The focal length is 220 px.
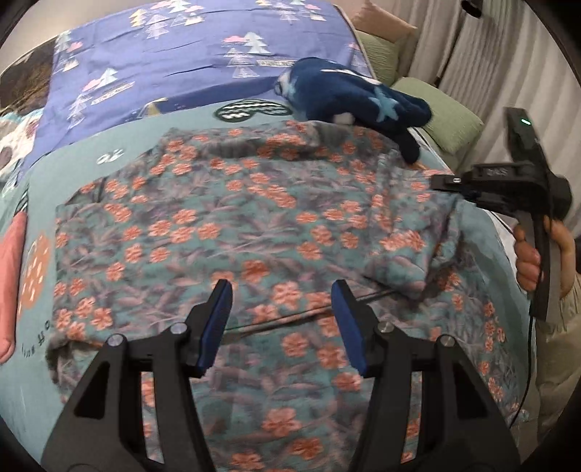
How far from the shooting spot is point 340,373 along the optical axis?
0.388 ft

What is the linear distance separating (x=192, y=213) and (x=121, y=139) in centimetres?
23.1

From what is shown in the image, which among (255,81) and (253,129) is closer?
(253,129)

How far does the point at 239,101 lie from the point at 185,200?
0.302 m

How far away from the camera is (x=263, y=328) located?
0.436ft

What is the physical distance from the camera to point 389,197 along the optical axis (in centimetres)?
22.6

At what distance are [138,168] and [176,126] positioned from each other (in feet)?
0.393

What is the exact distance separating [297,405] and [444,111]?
1192 mm

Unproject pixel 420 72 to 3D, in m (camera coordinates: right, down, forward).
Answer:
(0.866, -0.973, 0.926)

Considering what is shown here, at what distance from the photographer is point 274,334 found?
0.132 m

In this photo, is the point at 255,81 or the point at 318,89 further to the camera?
the point at 255,81

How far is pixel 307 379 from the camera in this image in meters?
0.115

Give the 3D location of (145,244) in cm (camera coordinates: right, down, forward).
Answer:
(-11.3, 1.2, 16.2)

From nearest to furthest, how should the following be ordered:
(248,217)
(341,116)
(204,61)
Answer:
(248,217), (341,116), (204,61)

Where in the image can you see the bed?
(73, 160)

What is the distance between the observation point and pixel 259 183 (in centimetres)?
22.7

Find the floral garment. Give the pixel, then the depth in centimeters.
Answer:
(254, 218), 19.4 centimeters

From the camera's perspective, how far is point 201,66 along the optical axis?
1.772ft

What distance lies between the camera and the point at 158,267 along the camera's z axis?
15.0 centimetres
